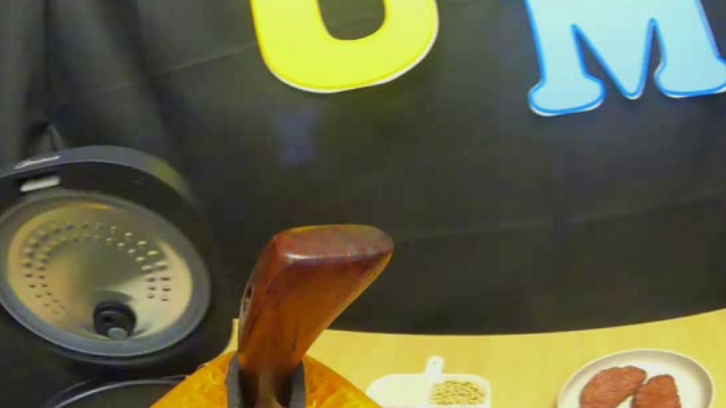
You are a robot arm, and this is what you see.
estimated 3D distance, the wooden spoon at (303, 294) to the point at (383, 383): 49.3 cm
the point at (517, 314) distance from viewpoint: 66.1 cm
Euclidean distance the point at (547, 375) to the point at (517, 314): 18.5 cm
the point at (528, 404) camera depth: 43.7 cm
